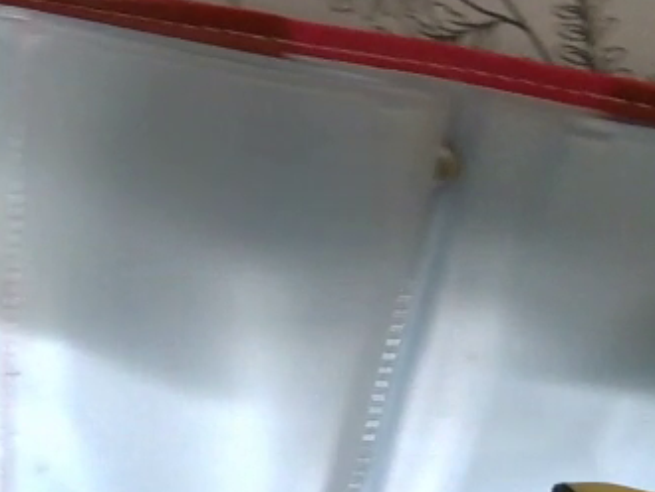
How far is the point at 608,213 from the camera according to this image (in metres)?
0.107

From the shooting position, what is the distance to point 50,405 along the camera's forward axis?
119 millimetres

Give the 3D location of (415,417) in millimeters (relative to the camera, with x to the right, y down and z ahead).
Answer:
(13, 25, 117)

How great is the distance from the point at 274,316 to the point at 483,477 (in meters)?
0.041

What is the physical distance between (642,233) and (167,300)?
0.066 metres

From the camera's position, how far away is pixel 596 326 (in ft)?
0.365

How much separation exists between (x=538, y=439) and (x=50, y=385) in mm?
74

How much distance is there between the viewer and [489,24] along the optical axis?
0.104m

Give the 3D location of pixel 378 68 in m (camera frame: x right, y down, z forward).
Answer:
(0.007, -0.024, 0.103)

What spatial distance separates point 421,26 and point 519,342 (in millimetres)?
46

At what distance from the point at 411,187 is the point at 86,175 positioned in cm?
4.5

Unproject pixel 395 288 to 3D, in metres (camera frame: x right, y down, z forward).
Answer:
(0.009, 0.006, 0.109)

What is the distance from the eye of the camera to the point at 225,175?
0.339 ft

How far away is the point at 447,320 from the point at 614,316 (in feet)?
0.074

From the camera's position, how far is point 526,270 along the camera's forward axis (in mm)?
109

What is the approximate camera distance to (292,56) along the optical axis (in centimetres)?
10.2

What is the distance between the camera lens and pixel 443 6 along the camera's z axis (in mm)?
103

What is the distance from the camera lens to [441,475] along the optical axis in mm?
121
